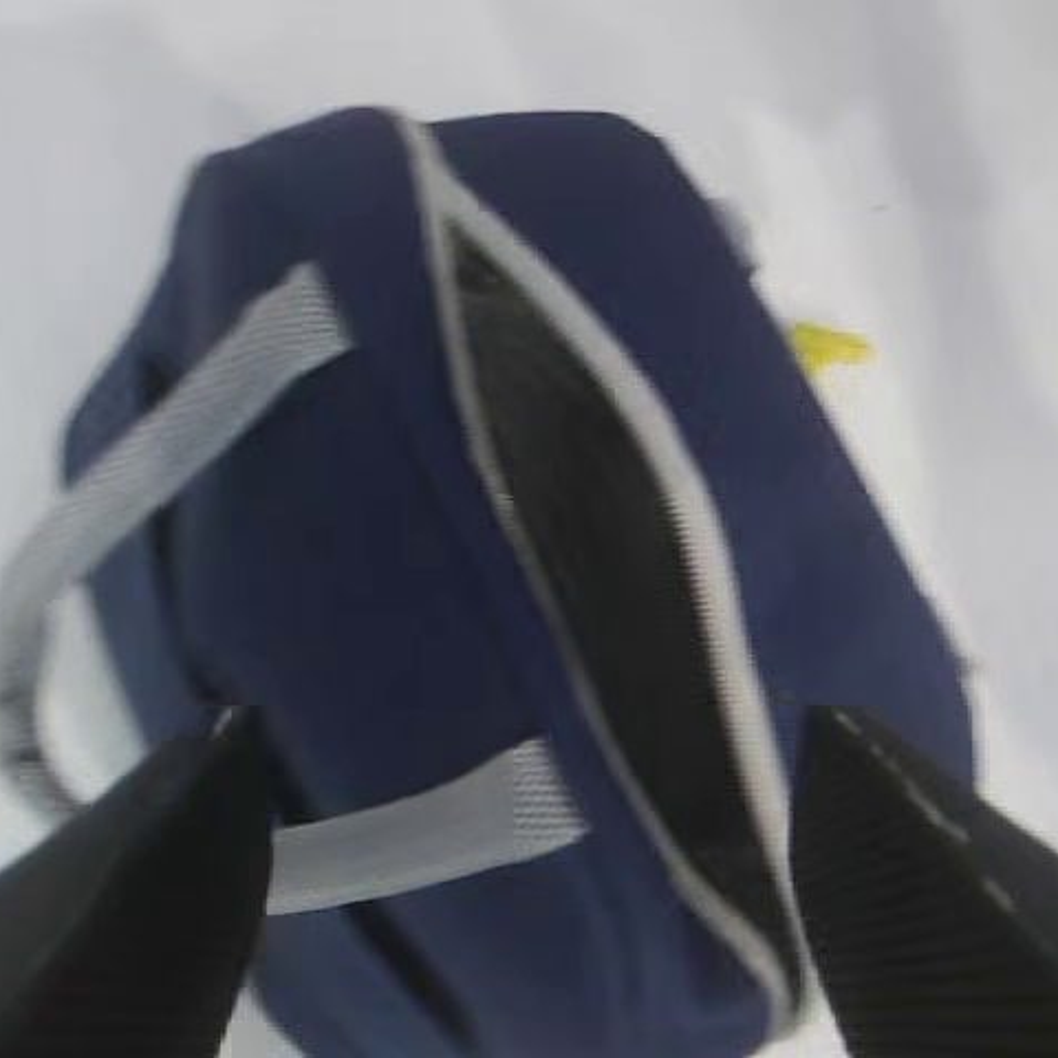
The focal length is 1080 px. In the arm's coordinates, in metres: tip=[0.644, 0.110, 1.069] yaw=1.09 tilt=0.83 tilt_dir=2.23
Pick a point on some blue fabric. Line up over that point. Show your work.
Blue fabric: pixel (329, 583)
Spot straight below the gripper: (169, 875)
Error right in the image ≈ -0.001 m
Error up in the image ≈ 0.051 m
Image right, in the arm's axes = (cos(yaw), sin(yaw)) = (cos(1.09), sin(1.09)) = (0.462, 0.887)
Image up, in the arm's axes = (-sin(yaw), cos(yaw)) = (-0.887, 0.462)
Move = error right · image right + error up · image up = -0.001 · (0.462, 0.887) + 0.051 · (-0.887, 0.462) = (-0.046, 0.023) m
Goal = tip + move = (0.644, 0.110) + (-0.046, 0.023) = (0.598, 0.133) m
Length of the move = √((-0.046)² + 0.023²) = 0.051 m
Lined up before the move (within 0.02 m)? 0.051 ≥ 0.02, so no
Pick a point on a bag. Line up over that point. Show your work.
Bag: pixel (461, 479)
Spot straight below the gripper: (169, 875)
Error right in the image ≈ 0.015 m
Error up in the image ≈ 0.064 m
Image right, in the arm's axes = (cos(yaw), sin(yaw)) = (cos(1.09), sin(1.09)) = (0.462, 0.887)
Image up, in the arm's axes = (-sin(yaw), cos(yaw)) = (-0.887, 0.462)
Move = error right · image right + error up · image up = 0.015 · (0.462, 0.887) + 0.064 · (-0.887, 0.462) = (-0.050, 0.043) m
Goal = tip + move = (0.644, 0.110) + (-0.050, 0.043) = (0.594, 0.153) m
Length of the move = √((-0.050)² + 0.043²) = 0.066 m
Lined up before the move (within 0.02 m)? 0.066 ≥ 0.02, so no
